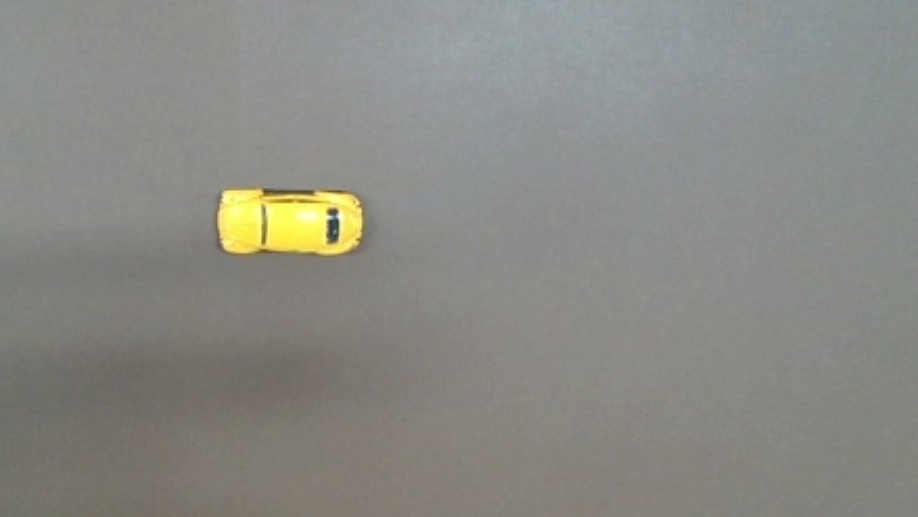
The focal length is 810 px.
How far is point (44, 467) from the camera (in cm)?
63.9
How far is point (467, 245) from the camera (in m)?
0.61
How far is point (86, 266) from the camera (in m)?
0.62
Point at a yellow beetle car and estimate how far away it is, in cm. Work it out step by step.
Position in the image: (291, 220)
Opposite edges: (216, 221), (364, 224)
Apparent span = sqrt((364 - 216)**2 + (224 - 221)**2) = 148 px
Real span ~ 10.5 cm
Depth = focal length * real span / apparent span = 810 * 10.5 / 148 = 57.5 cm
